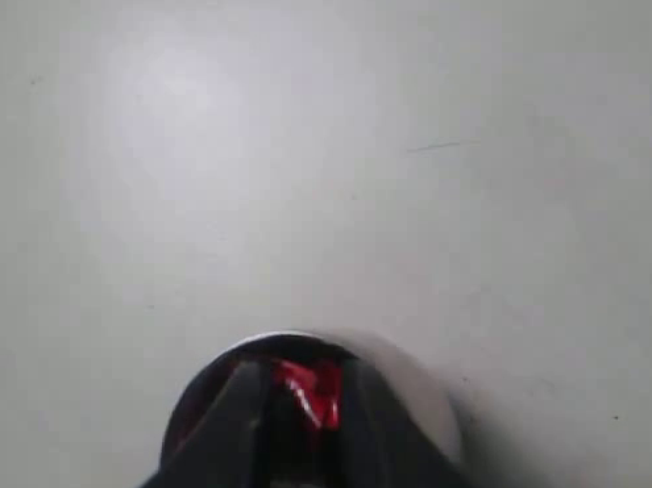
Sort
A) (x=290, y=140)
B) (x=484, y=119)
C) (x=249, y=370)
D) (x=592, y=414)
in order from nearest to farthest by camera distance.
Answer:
(x=249, y=370)
(x=592, y=414)
(x=484, y=119)
(x=290, y=140)

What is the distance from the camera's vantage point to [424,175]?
238 mm

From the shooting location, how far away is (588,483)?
0.203 meters

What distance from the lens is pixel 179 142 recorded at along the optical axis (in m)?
0.272

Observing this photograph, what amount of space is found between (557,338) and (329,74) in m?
0.130

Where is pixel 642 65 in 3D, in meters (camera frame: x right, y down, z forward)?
(0.107, -0.061, 0.224)

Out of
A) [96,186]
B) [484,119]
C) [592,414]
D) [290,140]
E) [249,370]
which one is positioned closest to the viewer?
[249,370]

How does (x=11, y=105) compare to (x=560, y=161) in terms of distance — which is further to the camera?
(x=11, y=105)

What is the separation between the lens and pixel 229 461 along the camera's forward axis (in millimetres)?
82

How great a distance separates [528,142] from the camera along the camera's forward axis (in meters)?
0.229

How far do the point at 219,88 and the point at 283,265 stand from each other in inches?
3.26

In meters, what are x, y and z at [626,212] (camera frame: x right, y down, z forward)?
(0.098, -0.010, 0.216)

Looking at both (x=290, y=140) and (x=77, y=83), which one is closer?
(x=290, y=140)

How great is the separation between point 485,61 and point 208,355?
151 mm

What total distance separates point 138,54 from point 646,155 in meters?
0.209

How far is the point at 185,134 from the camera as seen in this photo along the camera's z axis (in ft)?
0.892

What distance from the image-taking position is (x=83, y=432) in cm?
25.7

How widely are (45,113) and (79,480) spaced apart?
16.2 centimetres

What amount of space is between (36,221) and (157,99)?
76mm

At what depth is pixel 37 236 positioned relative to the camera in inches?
11.14

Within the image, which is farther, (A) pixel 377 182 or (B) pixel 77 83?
(B) pixel 77 83

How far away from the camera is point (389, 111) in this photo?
0.247 m

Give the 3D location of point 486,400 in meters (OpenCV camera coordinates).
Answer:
(0.053, 0.051, 0.216)
